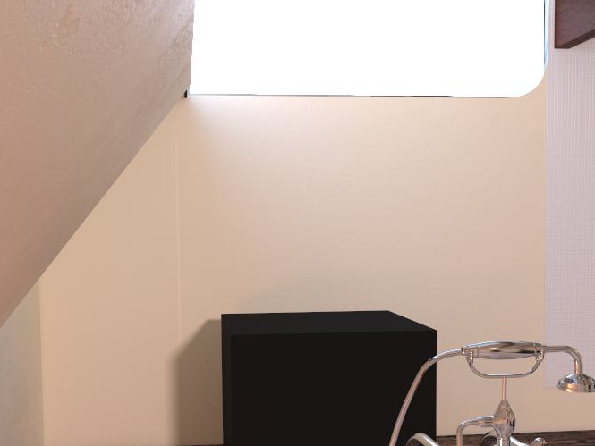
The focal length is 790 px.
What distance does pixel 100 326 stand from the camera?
4.23 meters

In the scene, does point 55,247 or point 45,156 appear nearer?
point 45,156

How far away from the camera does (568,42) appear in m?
4.46

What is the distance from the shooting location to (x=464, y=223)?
4.52 metres

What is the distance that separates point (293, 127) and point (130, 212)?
1.00m

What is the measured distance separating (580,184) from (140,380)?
8.92 ft

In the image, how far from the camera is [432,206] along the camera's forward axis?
449 cm

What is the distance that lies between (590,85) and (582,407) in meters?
1.86

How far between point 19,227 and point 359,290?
337cm

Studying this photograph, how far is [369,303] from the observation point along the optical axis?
14.6 ft

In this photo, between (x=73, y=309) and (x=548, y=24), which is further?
(x=548, y=24)

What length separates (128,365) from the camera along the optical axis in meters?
4.26

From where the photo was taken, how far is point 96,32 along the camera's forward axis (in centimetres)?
82

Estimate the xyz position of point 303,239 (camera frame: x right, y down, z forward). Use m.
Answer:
(0.03, 0.10, 4.39)

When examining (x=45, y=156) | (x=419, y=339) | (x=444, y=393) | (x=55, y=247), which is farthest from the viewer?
(x=444, y=393)

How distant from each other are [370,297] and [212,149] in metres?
1.20

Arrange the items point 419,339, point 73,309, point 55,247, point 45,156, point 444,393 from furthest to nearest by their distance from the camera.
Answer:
point 444,393, point 73,309, point 419,339, point 55,247, point 45,156

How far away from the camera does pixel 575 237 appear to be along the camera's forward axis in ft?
15.1

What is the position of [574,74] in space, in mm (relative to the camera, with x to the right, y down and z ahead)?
(1573, -839, 4625)

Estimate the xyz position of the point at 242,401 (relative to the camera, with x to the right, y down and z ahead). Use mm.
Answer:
(-229, 740, 3235)

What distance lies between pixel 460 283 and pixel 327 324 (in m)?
1.26

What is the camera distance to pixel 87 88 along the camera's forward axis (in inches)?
37.7

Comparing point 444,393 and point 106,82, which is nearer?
point 106,82
